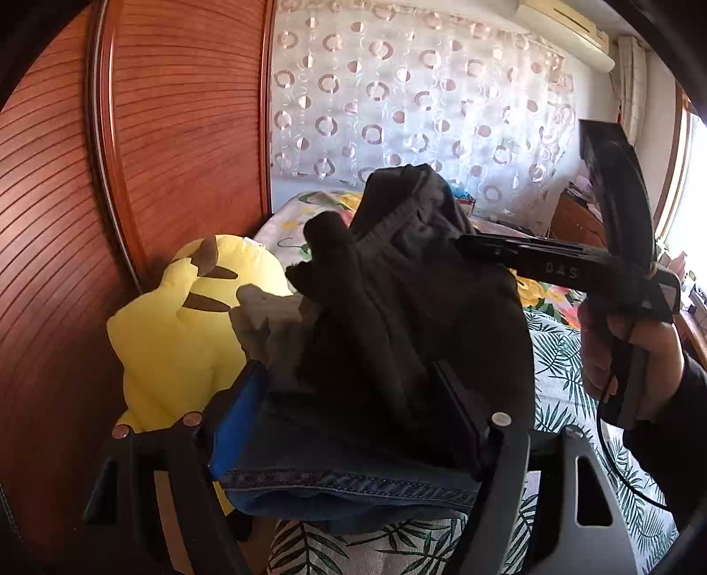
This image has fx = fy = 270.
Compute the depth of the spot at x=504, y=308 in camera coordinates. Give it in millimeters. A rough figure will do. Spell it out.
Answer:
one hundred twenty-six millimetres
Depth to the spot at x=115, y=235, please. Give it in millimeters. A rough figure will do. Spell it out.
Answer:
three hundred forty-eight millimetres
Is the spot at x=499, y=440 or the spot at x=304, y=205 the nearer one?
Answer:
the spot at x=499, y=440
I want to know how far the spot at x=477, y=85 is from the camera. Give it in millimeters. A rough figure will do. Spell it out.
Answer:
one thousand one hundred ninety millimetres
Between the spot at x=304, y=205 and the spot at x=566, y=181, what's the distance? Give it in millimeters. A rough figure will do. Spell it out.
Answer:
one thousand nine hundred millimetres
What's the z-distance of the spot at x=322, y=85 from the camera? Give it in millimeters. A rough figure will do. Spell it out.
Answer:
one thousand three hundred forty-eight millimetres
